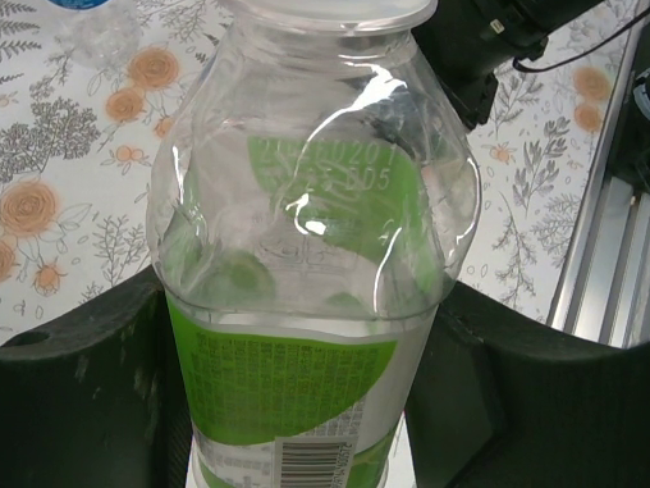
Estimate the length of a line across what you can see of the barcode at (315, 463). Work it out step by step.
Actual size ≈ 1.6 cm
Opposite edges: (277, 463), (351, 463)
Size in the image = 351 − 277 = 74 px
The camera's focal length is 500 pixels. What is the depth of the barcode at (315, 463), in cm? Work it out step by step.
Depth = focal length × actual size / size in the image = 500 × 1.6 / 74 = 10.8 cm
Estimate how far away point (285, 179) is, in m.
0.087
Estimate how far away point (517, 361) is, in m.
0.061
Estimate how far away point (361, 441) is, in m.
0.101
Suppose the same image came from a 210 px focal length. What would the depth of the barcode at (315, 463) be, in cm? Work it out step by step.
Depth = focal length × actual size / size in the image = 210 × 1.6 / 74 = 4.5 cm
